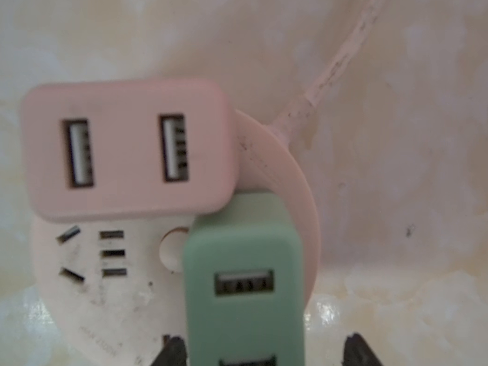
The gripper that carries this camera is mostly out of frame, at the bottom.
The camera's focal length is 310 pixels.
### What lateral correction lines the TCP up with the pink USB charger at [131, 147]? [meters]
Close to 0.024 meters left.

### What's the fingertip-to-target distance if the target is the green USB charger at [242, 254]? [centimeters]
approx 4.7 centimeters

